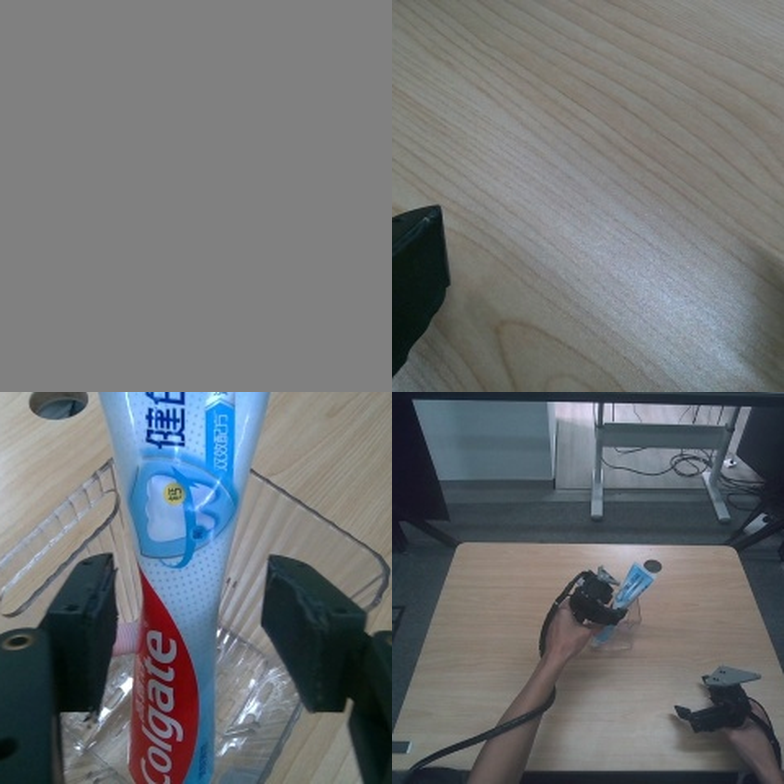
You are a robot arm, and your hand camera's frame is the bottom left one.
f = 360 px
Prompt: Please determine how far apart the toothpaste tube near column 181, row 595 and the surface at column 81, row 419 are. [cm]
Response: Around 24.4 cm

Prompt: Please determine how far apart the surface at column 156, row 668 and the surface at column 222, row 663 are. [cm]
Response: Around 9.9 cm

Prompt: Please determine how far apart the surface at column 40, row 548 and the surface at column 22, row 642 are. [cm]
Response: Around 16.9 cm

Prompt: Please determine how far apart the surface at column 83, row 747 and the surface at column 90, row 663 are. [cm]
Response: Around 12.1 cm

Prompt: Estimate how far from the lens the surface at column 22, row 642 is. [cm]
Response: Around 7.2 cm

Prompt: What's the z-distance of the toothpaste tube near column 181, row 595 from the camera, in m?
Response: Around 0.100 m

